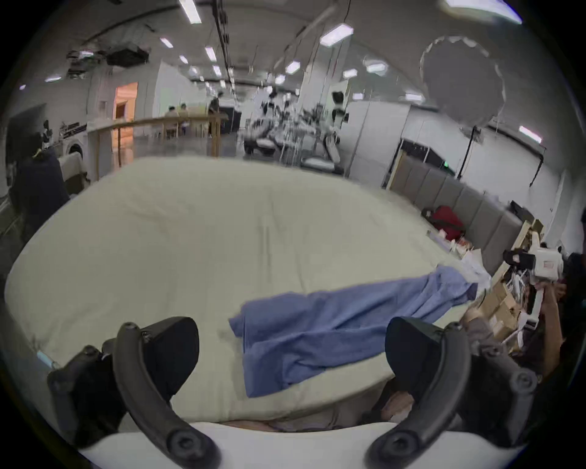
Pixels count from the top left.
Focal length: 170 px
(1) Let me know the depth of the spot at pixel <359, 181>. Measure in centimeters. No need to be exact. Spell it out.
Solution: Three hundred twenty-five centimetres.
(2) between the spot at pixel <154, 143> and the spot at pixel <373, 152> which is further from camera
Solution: The spot at pixel <154, 143>.
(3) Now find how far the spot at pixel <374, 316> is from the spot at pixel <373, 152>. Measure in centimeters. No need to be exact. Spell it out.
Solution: Three hundred thirty-eight centimetres.
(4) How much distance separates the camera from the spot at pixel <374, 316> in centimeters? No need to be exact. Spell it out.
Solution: Twenty-five centimetres.
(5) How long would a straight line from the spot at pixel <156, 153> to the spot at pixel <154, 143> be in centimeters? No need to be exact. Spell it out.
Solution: One hundred eighty-five centimetres.
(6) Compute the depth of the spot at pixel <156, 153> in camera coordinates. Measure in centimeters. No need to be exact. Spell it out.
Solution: Two hundred ninety-nine centimetres.
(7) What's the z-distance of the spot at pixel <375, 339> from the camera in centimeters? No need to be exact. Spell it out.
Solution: Twenty-two centimetres.
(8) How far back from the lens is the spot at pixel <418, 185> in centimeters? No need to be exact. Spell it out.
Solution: One hundred seven centimetres.
